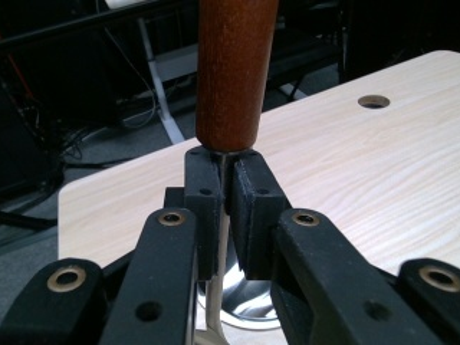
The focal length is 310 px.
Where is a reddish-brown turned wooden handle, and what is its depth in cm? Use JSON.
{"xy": [236, 20], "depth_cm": 8.0}
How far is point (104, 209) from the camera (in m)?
0.451
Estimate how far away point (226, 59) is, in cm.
8.5
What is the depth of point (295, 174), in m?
0.435
